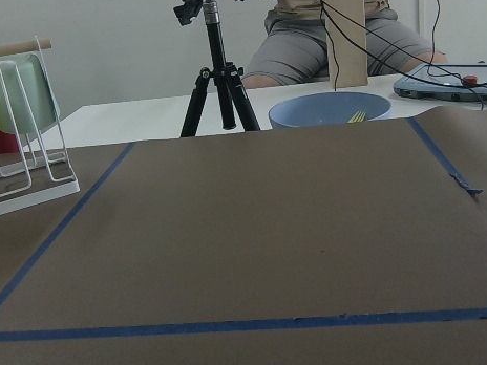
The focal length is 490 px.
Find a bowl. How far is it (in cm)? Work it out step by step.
Location: (327, 108)
Opposite edges: (268, 114), (390, 103)
Span in pixels = √((390 − 268)² + (114 − 103)²) = 122 px
Physical span ≈ 19.7 cm
Depth = focal length × physical span ÷ span in pixels = 490 × 19.7 ÷ 122 = 79.1 cm
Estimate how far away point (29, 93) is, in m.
0.569
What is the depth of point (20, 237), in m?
0.482
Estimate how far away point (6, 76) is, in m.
0.547
